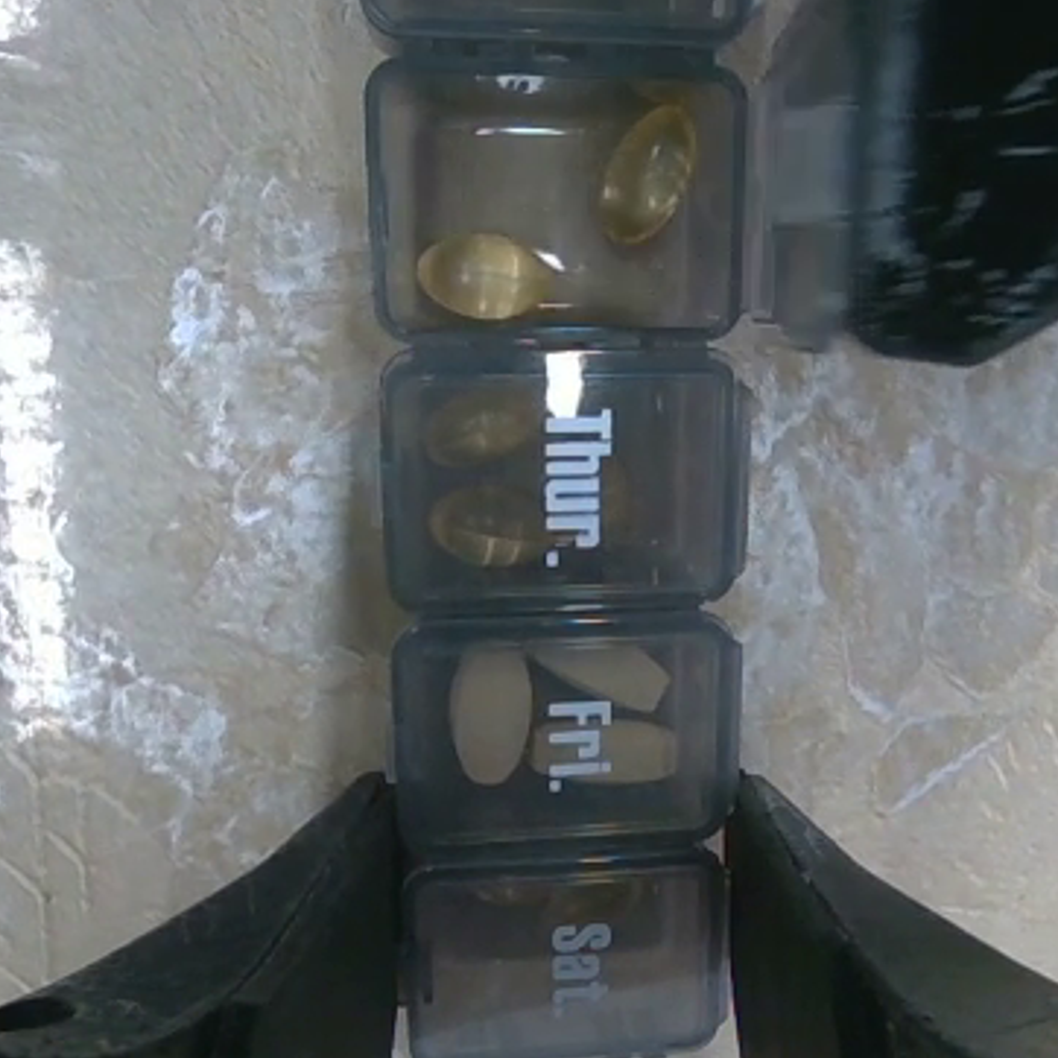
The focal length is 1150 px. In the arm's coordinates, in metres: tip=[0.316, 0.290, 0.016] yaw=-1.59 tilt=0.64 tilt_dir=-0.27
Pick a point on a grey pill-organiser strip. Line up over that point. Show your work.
Grey pill-organiser strip: pixel (559, 182)
Where the gripper would land: (567, 798)
Offset right in the picture ~ -0.002 m
Offset up in the picture ~ 0.073 m
Picture right, in the arm's axes = (cos(yaw), sin(yaw)) = (cos(-1.59), sin(-1.59)) = (-0.019, -1.000)
Picture up, in the arm's axes = (-sin(yaw), cos(yaw)) = (1.000, -0.019)
Move = offset right * picture right + offset up * picture up = -0.002 * (-0.019, -1.000) + 0.073 * (1.000, -0.019) = (0.073, 0.001) m
Target = tip + move = (0.316, 0.290) + (0.073, 0.001) = (0.389, 0.291) m
Length of the move = sqrt(0.073**2 + 0.001**2) = 0.073 m
Lined up already (within 0.02 m)? 0.073 >= 0.02, so no
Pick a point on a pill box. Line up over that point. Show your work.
Pill box: pixel (539, 963)
Where the gripper would land: (567, 798)
Offset right in the picture ~ -0.006 m
Offset up in the picture ~ -0.013 m
Picture right, in the arm's axes = (cos(yaw), sin(yaw)) = (cos(-1.59), sin(-1.59)) = (-0.019, -1.000)
Picture up, in the arm's axes = (-sin(yaw), cos(yaw)) = (1.000, -0.019)
Move = offset right * picture right + offset up * picture up = -0.006 * (-0.019, -1.000) + (-0.013) * (1.000, -0.019) = (-0.013, 0.006) m
Target = tip + move = (0.316, 0.290) + (-0.013, 0.006) = (0.303, 0.296) m
Length of the move = sqrt((-0.013)**2 + 0.006**2) = 0.014 m
Lined up already (within 0.02 m)? 0.014 < 0.02, so yes
